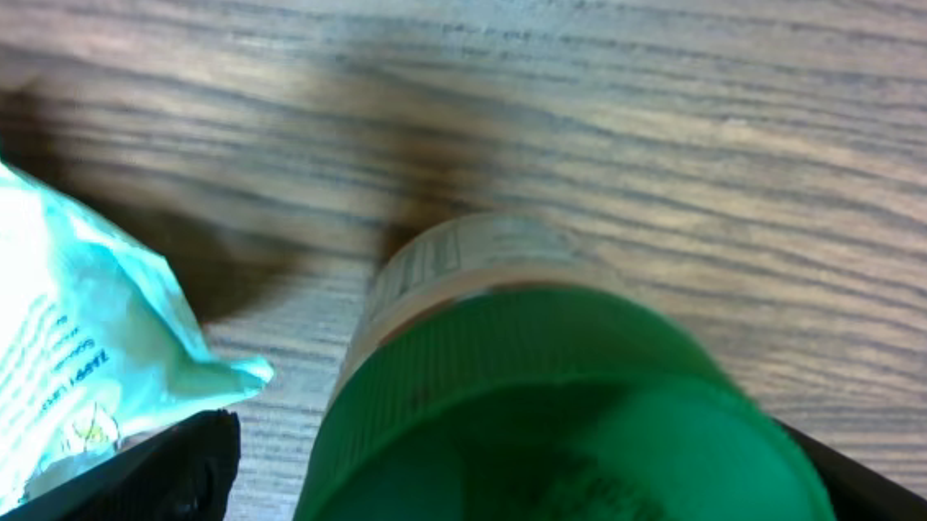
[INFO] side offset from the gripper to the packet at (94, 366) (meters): left by 0.072
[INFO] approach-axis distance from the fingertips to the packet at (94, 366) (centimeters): 0.6
